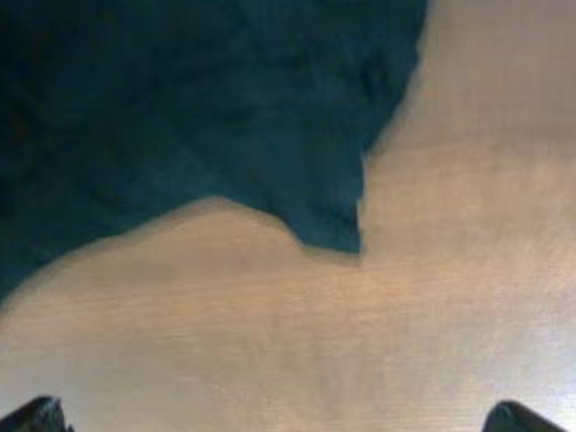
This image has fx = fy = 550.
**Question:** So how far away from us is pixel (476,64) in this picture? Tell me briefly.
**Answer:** 39.2 cm or so.

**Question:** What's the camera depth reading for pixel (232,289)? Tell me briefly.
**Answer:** About 40.0 cm from the camera.

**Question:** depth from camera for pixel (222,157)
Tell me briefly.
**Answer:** Roughly 41.4 cm.

